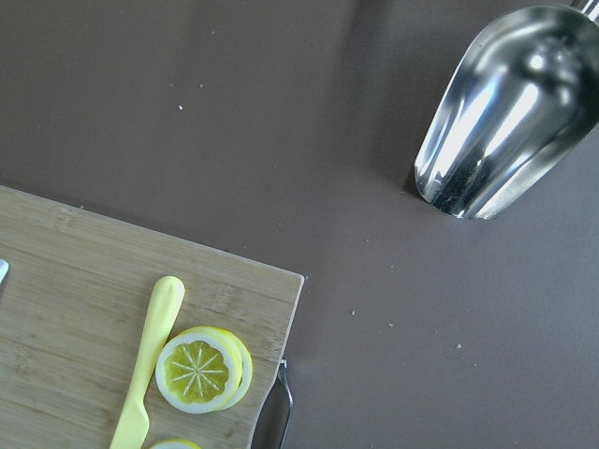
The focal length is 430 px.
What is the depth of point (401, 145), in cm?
32.4
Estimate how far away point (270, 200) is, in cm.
33.1
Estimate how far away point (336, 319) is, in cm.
32.6
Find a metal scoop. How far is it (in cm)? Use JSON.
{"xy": [518, 105], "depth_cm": 29.4}
